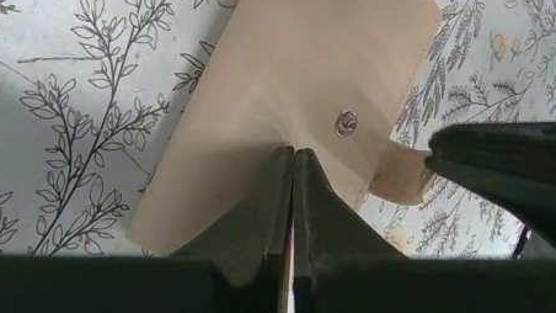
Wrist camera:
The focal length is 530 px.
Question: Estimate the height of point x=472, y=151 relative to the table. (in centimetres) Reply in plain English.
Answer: Its height is 6.0 cm.

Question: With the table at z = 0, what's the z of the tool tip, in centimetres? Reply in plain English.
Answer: I'd estimate 1.6 cm.

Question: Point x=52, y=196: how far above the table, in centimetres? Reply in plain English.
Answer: It's 0.0 cm up.

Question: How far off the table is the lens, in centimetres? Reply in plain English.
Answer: The camera is at 12.3 cm.

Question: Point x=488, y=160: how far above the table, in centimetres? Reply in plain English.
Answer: It's 6.4 cm up.

